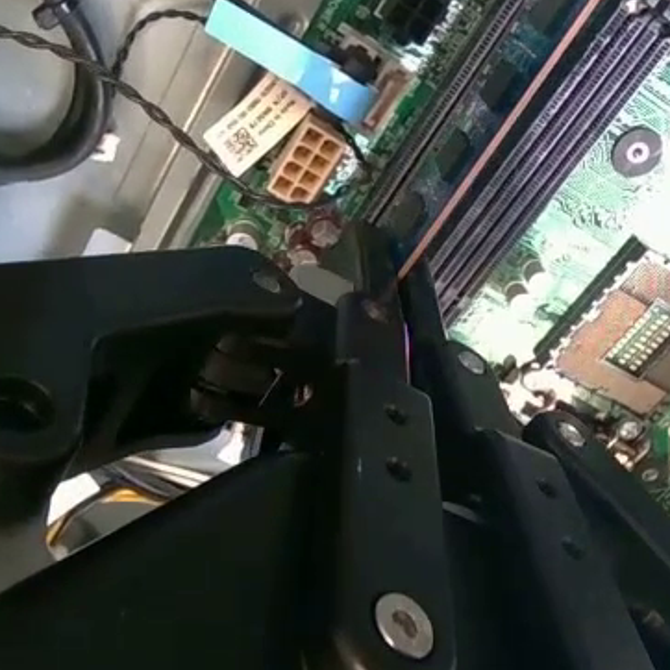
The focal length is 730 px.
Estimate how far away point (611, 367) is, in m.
0.20
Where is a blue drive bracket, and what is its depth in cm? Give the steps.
Position in the image: (232, 24)
Edges: (211, 10), (367, 110)
Size in pixels = sqrt((367 - 211)^2 + (110 - 10)^2) = 185 px
True size ≈ 3.5 cm
Depth = focal length * true size / size in pixels = 730 * 3.5 / 185 = 13.8 cm
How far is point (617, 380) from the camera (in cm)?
20.3
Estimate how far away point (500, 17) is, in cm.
14.9
